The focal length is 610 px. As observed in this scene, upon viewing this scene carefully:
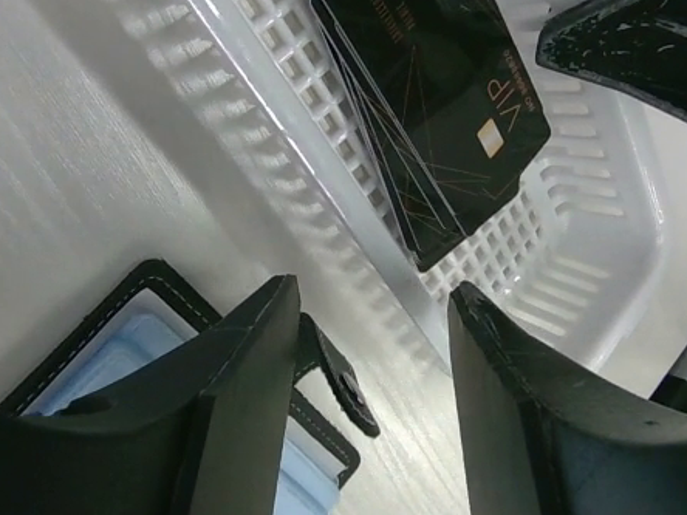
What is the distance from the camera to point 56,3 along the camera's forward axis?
12.7cm

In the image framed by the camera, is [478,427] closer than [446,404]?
Yes

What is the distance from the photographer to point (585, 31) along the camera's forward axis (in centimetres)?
16.5

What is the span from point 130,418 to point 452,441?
19.1 cm

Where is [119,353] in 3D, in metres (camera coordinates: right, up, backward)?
(-0.052, -0.022, -0.144)

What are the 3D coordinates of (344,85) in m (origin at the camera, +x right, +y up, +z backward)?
(0.000, 0.049, -0.168)

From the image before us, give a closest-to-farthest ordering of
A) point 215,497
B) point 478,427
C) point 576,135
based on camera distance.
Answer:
point 215,497
point 478,427
point 576,135

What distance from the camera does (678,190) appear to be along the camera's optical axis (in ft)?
1.001

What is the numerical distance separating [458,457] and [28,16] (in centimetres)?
20.8

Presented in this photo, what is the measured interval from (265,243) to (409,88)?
0.061m

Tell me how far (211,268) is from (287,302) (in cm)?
3.9

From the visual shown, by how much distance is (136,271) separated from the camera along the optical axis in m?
0.150

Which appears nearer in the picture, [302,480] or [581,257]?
[302,480]

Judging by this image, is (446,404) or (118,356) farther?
(446,404)

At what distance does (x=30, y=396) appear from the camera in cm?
13.9

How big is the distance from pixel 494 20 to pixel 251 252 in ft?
0.338

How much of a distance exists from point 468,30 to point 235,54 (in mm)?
88

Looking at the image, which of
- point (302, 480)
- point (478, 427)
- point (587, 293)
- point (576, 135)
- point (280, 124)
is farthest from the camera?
point (587, 293)

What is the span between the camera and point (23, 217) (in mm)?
134

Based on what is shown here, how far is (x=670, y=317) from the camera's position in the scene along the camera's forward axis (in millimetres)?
330

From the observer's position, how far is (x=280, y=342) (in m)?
0.123

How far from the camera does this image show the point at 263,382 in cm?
10.7

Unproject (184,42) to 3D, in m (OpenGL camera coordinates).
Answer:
(-0.039, 0.052, -0.145)
